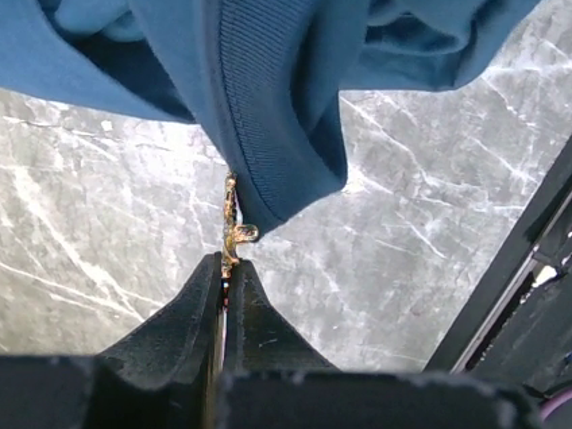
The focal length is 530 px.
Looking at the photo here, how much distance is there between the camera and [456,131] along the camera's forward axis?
297mm

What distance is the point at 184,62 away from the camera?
12.8 cm

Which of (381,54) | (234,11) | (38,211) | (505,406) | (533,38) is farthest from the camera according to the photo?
(38,211)

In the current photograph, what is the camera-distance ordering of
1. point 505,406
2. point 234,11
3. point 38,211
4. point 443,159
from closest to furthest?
point 505,406, point 234,11, point 443,159, point 38,211

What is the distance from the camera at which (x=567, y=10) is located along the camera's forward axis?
0.257 m

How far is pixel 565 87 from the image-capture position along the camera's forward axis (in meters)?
0.281

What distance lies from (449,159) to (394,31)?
10.7 cm

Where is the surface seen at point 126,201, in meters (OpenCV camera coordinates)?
(-0.102, -0.008, 0.331)

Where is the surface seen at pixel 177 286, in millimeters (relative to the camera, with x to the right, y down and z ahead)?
(-78, 52, 376)

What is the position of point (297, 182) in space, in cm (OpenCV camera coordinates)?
(0.3, -0.8, 13.5)

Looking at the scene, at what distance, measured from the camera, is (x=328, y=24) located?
12.5cm

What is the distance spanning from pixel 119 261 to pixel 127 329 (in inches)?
2.87

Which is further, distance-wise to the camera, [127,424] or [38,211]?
[38,211]

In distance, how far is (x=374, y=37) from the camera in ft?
0.735

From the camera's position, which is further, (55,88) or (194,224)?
(194,224)

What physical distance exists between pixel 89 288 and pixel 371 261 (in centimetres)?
20.3

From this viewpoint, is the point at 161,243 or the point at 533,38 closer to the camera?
the point at 533,38

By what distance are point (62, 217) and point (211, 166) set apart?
11.0cm

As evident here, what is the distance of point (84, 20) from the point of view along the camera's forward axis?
0.712ft

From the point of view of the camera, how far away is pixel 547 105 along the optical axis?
0.287 meters

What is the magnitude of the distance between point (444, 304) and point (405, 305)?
0.089ft

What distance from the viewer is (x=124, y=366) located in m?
0.073

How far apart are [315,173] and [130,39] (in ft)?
0.492
